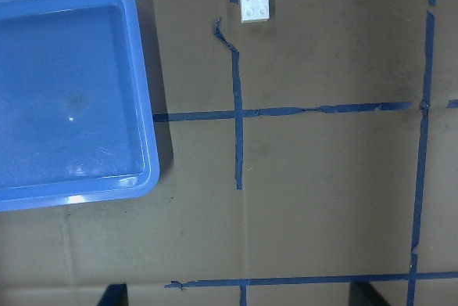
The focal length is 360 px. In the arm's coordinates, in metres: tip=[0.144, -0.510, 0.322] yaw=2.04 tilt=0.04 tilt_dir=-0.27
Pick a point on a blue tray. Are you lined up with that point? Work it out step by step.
Blue tray: pixel (55, 127)
Going straight down, the gripper lands at: (226, 166)
Error right in the picture ≈ -0.225 m
Error up in the picture ≈ 0.057 m
Picture right, in the arm's axes = (cos(yaw), sin(yaw)) = (cos(2.04), sin(2.04)) = (-0.452, 0.892)
Picture up, in the arm's axes = (-sin(yaw), cos(yaw)) = (-0.892, -0.452)
Move = error right * picture right + error up * picture up = -0.225 * (-0.452, 0.892) + 0.057 * (-0.892, -0.452) = (0.051, -0.226) m
New position = tip + move = (0.144, -0.510) + (0.051, -0.226) = (0.195, -0.736) m
Distance to move = sqrt(0.051^2 + (-0.226)^2) = 0.232 m
Lined up (within 0.02 m)? 0.232 >= 0.02, so no
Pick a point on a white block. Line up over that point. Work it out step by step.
White block: pixel (253, 1)
Going straight down, the gripper lands at: (226, 166)
Error right in the picture ≈ 0.034 m
Error up in the picture ≈ 0.200 m
Picture right, in the arm's axes = (cos(yaw), sin(yaw)) = (cos(2.04), sin(2.04)) = (-0.452, 0.892)
Picture up, in the arm's axes = (-sin(yaw), cos(yaw)) = (-0.892, -0.452)
Move = error right * picture right + error up * picture up = 0.034 * (-0.452, 0.892) + 0.200 * (-0.892, -0.452) = (-0.194, -0.060) m
New position = tip + move = (0.144, -0.510) + (-0.194, -0.060) = (-0.050, -0.570) m
Distance to move = sqrt((-0.194)^2 + (-0.060)^2) = 0.203 m
Lined up to begin with (within 0.02 m)? 0.203 >= 0.02, so no
